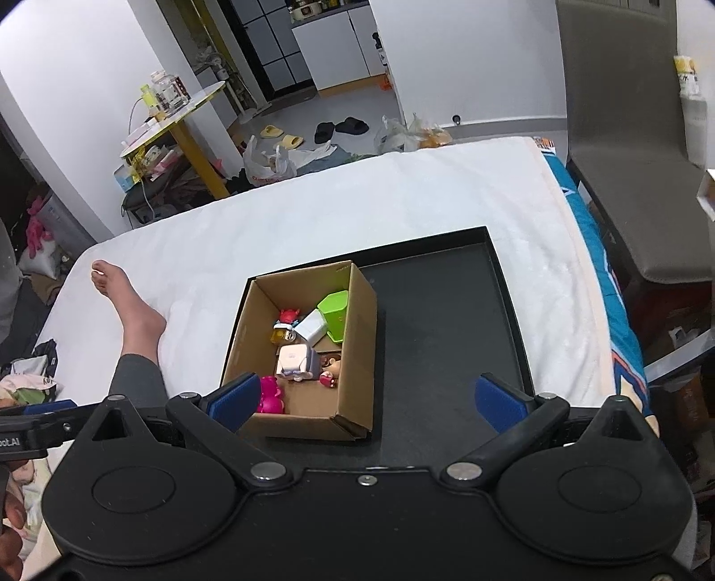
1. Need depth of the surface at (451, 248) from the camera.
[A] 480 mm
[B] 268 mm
A
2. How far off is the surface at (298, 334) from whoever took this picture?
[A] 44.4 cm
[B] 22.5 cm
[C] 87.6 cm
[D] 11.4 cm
A
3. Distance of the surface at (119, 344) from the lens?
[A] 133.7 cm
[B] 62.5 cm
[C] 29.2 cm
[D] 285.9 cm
B
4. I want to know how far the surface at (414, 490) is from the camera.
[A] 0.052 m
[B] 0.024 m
A
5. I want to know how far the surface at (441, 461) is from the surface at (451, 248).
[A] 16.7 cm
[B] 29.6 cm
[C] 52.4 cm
B
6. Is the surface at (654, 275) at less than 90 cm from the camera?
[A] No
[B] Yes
B
